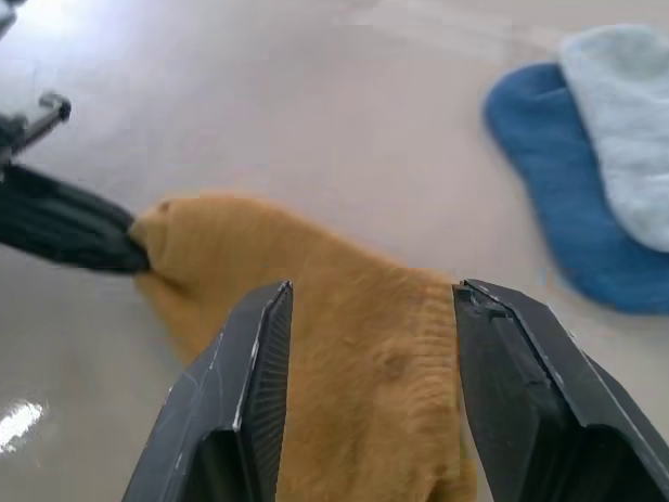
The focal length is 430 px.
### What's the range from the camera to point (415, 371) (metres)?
0.133 metres

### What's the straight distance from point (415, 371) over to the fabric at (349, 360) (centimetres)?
2.1 centimetres

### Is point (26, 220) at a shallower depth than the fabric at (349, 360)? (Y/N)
N

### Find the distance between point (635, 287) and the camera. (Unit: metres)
0.169 metres

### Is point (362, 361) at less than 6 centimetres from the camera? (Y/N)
N

